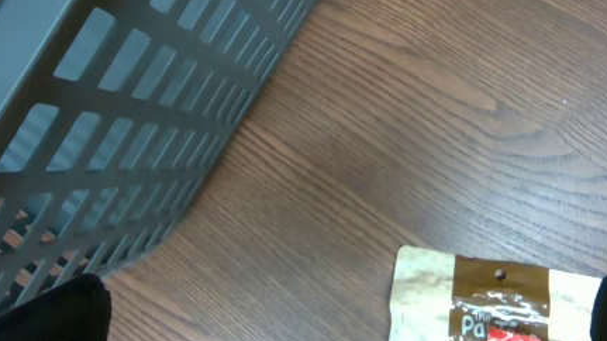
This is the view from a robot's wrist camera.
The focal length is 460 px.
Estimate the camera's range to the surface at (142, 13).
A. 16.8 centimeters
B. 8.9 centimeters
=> A
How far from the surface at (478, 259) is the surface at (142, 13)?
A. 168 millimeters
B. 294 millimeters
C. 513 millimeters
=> B
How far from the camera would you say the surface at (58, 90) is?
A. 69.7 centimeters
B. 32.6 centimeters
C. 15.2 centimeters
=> C
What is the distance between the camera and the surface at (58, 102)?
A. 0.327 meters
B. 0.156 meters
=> B
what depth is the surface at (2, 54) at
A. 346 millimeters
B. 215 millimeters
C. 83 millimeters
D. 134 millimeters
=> D
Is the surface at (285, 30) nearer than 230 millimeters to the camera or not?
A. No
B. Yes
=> A
